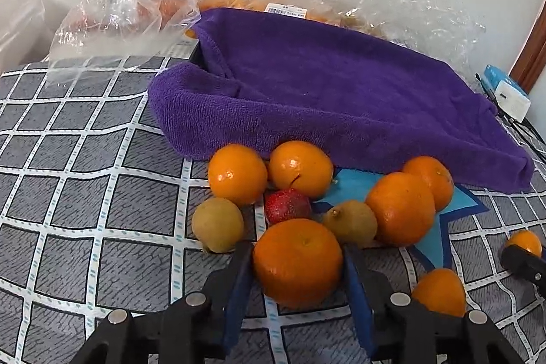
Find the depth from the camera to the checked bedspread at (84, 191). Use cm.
The depth is 11.7 centimeters.
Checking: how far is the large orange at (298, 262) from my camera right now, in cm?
The large orange at (298, 262) sits about 9.8 centimeters away.
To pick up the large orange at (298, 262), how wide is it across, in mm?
It measures about 36 millimeters.
